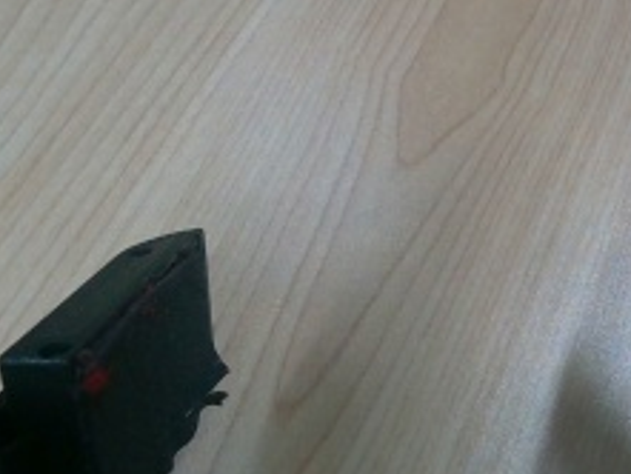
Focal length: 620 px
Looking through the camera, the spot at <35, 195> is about 14.9 centimetres away.
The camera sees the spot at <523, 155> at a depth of 13.7 centimetres.
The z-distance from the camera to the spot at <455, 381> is 11.6 centimetres.
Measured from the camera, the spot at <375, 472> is 11.1 centimetres away.
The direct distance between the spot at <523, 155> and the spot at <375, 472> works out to 7.6 centimetres.
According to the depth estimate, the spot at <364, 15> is 16.2 centimetres from the camera.
